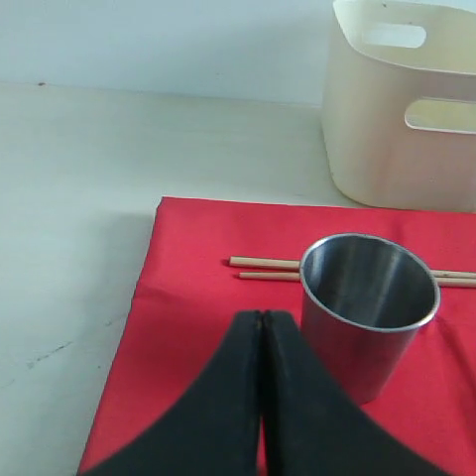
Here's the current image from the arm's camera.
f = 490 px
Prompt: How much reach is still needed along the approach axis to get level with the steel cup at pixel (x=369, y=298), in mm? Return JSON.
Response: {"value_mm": 174}

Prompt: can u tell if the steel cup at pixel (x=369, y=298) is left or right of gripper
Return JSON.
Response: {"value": "right"}

